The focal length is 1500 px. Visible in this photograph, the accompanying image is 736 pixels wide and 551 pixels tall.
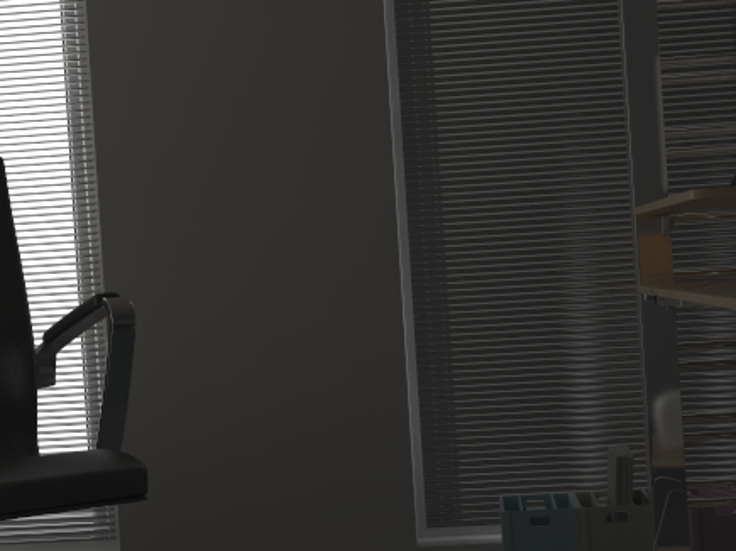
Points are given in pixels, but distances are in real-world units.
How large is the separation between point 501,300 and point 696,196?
1.79m

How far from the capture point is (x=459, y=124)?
4046 mm

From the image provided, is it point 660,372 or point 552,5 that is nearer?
point 660,372

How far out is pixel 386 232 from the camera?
13.1 feet

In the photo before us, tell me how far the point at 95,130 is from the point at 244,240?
0.50 m

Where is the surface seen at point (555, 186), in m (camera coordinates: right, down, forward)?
(0.50, -0.24, 4.04)

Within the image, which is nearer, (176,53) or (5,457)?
(5,457)

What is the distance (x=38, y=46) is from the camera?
13.9 ft

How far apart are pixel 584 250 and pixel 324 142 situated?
76cm

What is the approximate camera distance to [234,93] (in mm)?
4017

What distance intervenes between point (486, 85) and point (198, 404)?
116 centimetres

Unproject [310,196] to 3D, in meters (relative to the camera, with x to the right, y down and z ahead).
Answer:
(-0.15, -0.21, 4.01)

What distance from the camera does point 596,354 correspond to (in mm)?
4026

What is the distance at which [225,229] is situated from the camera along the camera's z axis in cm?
402

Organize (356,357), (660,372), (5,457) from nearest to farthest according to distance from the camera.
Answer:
(5,457)
(660,372)
(356,357)

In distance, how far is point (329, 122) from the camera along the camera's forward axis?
4.00m

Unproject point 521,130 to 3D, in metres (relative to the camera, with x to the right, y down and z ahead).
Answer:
(0.41, -0.39, 4.04)

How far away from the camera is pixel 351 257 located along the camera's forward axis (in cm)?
400

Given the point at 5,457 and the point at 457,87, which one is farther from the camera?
the point at 457,87

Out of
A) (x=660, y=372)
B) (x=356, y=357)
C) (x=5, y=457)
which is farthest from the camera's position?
(x=356, y=357)

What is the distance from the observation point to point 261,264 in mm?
4017

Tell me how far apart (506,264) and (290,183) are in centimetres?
62

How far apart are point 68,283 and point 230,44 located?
2.72ft
